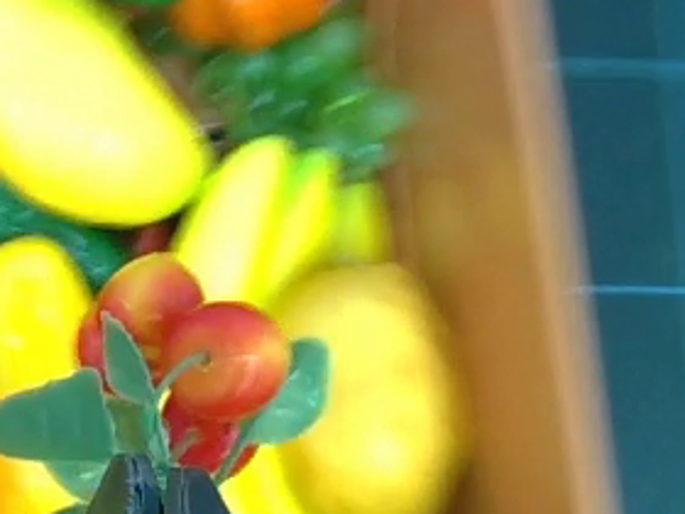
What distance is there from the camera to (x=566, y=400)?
260 millimetres

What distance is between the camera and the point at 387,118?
1.184 ft

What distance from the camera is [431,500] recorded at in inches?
11.73

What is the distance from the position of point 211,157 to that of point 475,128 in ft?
0.282

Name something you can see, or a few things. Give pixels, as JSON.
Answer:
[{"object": "cherry sprig", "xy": [187, 348]}]

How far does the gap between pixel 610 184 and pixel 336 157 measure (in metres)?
0.166

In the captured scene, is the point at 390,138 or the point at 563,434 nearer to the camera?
the point at 563,434

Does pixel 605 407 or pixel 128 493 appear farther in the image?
pixel 605 407

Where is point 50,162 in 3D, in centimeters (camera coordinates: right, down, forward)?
(-9.0, -2.9, 29.0)

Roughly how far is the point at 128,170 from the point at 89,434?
0.147m

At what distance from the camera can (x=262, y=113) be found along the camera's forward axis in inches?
14.11

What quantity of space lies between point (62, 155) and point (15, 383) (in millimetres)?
71

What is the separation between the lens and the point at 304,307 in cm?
30.7

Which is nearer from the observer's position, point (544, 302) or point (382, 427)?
point (544, 302)

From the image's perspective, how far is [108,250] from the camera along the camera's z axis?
315 mm

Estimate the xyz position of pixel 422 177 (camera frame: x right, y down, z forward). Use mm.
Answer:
(27, -27, 350)

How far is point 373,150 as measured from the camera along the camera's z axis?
0.365 m

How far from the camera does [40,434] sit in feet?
0.555
